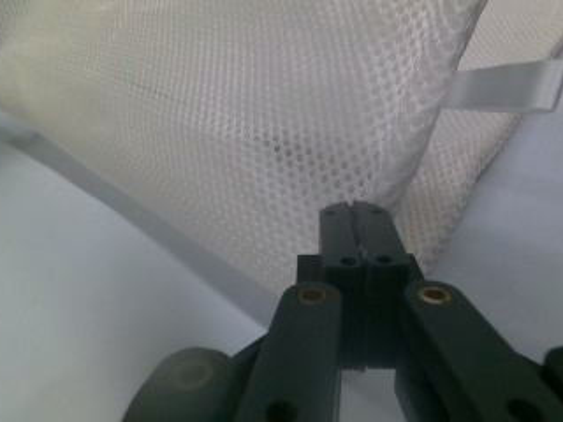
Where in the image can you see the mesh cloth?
(236,97)

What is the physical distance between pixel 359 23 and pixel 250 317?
5.14 inches

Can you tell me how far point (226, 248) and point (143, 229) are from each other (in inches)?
3.25

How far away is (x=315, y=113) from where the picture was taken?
14.8 cm

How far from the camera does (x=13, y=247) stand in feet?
0.865

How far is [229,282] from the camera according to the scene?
18.8cm

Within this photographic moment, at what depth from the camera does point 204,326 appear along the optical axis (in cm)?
17.7

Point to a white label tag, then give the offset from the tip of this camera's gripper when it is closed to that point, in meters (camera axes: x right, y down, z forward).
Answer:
[507,85], offset (0.047, -0.043, -0.005)

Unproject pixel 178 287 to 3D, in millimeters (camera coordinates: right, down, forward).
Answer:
(-51, 38, 197)

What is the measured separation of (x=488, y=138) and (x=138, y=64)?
0.190 m

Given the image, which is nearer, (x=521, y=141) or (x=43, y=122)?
(x=521, y=141)

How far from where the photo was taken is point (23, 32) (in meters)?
0.297

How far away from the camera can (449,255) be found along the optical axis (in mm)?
159

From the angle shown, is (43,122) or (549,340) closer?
(549,340)

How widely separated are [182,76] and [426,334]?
180 mm

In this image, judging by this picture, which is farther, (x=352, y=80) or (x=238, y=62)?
(x=238, y=62)

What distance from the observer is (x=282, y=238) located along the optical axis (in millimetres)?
145

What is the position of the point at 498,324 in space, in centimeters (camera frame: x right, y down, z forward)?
(8.0, 4.2, 13.4)

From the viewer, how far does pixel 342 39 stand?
14.9 centimetres
